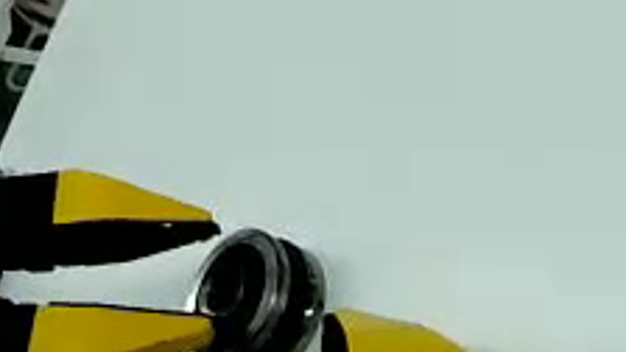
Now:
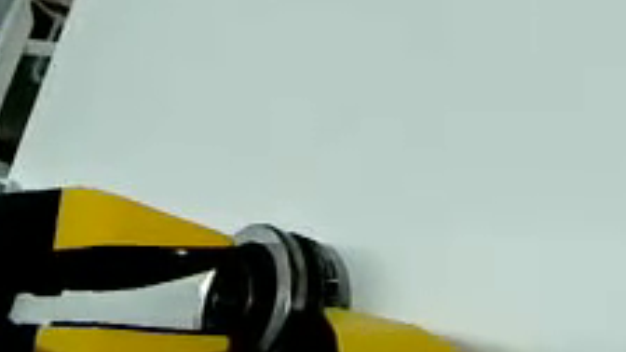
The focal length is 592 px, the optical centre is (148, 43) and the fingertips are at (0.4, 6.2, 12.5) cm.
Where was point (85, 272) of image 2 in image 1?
[78, 247]
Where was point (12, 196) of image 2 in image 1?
[11, 180]
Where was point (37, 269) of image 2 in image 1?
[35, 248]
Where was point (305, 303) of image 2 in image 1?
[288, 300]
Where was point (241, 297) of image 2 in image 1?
[232, 290]
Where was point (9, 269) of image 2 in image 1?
[9, 247]
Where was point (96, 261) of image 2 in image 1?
[89, 235]
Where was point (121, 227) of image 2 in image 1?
[114, 205]
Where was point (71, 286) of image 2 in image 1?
[64, 261]
